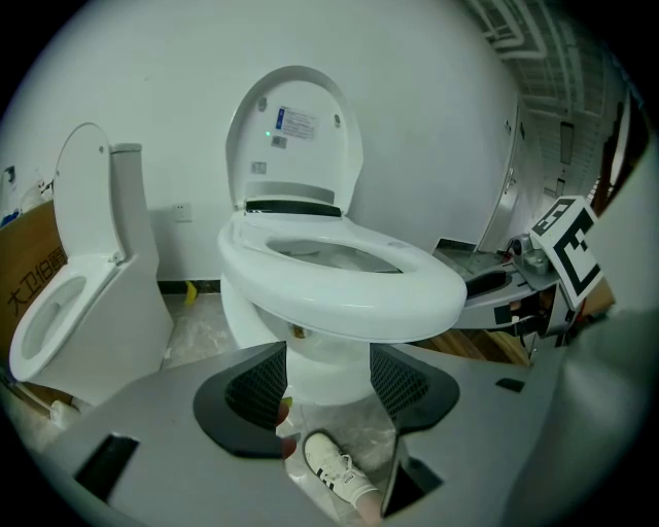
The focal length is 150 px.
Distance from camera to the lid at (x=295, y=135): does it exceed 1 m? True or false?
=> false
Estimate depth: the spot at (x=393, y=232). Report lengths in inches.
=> approx. 35.7 in
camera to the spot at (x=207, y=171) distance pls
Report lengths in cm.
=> approx. 46.1 cm
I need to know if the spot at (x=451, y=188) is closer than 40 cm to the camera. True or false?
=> false
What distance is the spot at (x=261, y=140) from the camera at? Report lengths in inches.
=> approx. 15.2 in
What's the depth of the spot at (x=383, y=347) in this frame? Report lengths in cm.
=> approx. 7.7 cm
